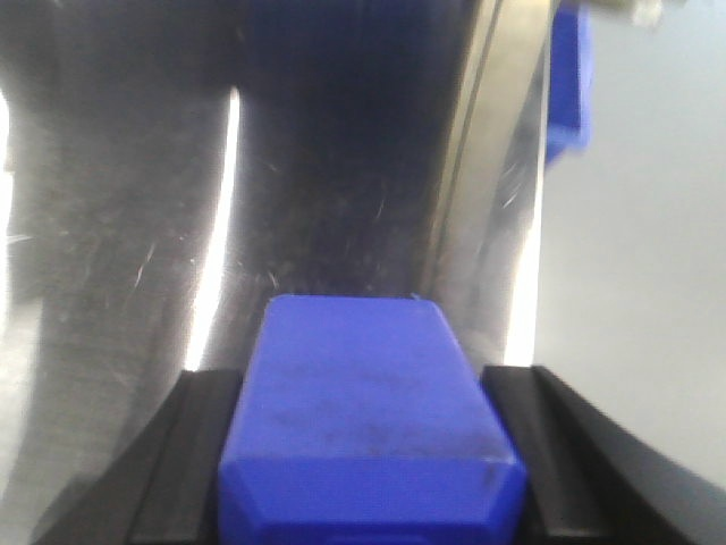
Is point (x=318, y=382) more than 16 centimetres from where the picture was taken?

No.

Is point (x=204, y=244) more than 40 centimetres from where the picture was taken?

No.

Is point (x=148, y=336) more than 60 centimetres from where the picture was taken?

No.

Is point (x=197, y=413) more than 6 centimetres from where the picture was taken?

Yes.

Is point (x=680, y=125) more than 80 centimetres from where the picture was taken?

Yes.

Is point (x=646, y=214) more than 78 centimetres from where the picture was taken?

Yes.

